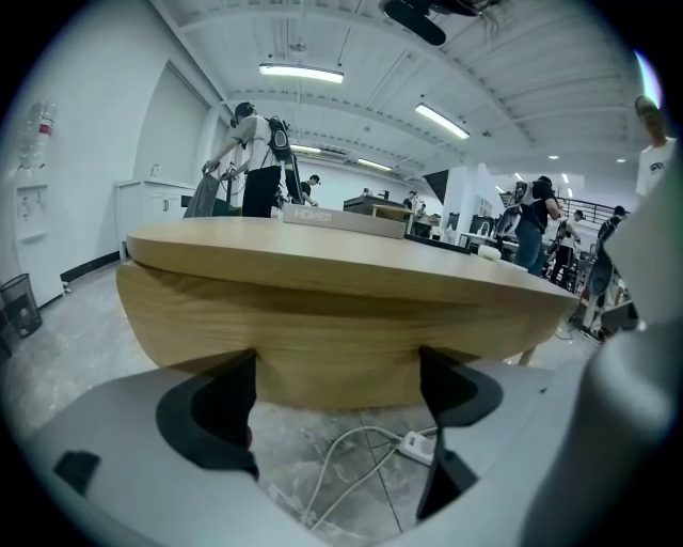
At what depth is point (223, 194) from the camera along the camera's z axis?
3.294 meters

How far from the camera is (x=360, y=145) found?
4.097 m

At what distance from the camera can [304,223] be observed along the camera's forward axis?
12.10 inches

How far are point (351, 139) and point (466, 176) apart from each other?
326.9cm

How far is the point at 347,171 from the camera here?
5.075 m

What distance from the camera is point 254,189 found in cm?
117.4

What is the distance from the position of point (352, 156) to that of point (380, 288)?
5.997m

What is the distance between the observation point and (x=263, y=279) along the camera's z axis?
0.064 metres

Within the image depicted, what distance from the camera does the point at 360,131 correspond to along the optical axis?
337.4cm

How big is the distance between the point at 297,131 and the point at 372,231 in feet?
17.126

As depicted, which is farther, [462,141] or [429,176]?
[429,176]

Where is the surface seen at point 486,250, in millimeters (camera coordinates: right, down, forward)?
(507, -79, 451)

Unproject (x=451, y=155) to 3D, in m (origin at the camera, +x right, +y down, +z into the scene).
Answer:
(2.816, -2.993, 3.080)

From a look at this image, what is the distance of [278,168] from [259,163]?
6.15 inches

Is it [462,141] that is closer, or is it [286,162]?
[286,162]

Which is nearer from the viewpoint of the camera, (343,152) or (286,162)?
(286,162)

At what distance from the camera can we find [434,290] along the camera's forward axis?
73 millimetres
